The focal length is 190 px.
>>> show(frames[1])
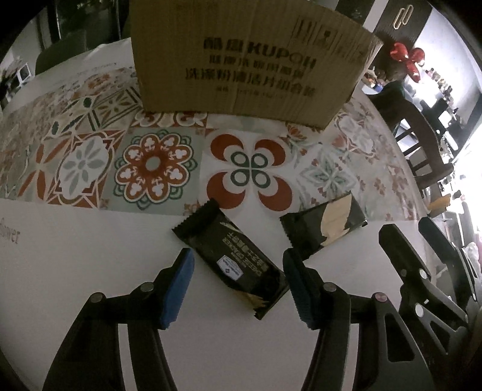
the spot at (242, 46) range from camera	11cm
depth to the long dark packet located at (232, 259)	12cm
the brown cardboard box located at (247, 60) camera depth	13cm
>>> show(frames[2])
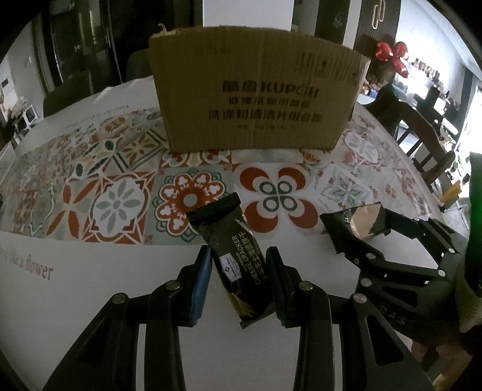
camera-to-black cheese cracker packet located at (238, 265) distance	11cm
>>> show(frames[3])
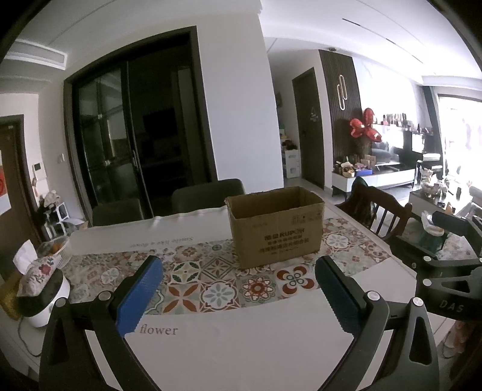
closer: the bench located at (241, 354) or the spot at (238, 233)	The bench located at (241, 354)
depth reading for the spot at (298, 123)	337cm
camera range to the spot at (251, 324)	30cm
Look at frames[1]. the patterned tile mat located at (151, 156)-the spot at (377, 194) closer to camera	The patterned tile mat located at (151, 156)
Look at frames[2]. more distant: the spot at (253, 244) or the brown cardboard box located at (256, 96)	The brown cardboard box located at (256, 96)
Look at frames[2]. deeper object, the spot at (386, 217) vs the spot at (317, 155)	The spot at (317, 155)
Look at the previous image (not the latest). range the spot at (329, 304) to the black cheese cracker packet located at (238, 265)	6cm
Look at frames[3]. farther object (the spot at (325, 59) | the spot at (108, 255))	The spot at (325, 59)
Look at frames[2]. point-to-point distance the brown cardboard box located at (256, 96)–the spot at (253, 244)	14cm
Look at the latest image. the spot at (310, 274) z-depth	40cm
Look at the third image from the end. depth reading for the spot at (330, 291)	7cm
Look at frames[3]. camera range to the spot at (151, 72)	130cm
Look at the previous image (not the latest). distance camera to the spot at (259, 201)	19cm
